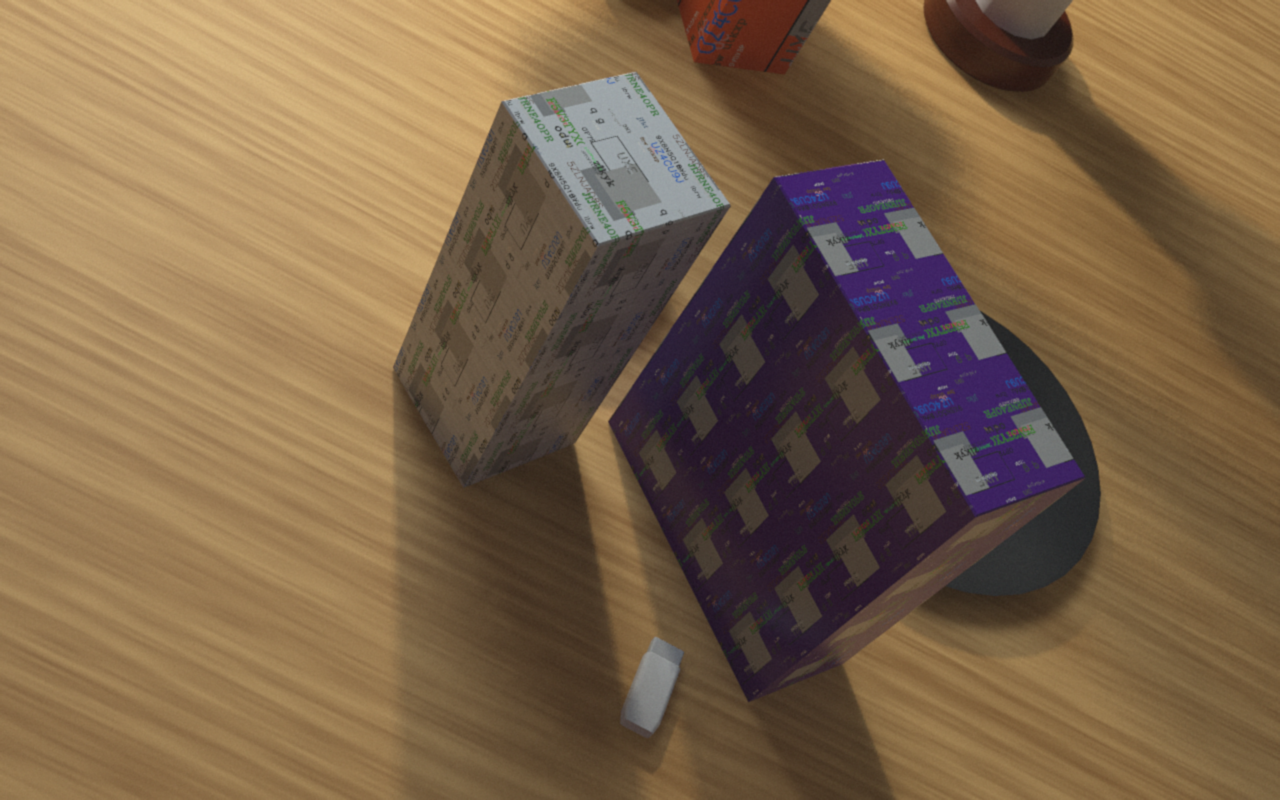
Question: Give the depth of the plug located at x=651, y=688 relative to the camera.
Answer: 66.4 centimeters.

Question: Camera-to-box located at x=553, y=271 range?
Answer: 56.6 centimeters.

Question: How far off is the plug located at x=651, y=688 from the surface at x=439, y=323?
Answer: 20.3 centimeters.

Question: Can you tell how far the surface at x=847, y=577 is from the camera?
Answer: 60.1 centimeters.

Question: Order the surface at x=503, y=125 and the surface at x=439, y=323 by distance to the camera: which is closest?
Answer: The surface at x=503, y=125.

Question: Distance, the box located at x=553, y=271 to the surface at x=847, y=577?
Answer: 18.5 centimeters.

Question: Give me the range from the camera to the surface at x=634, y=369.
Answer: 77.5 centimeters.

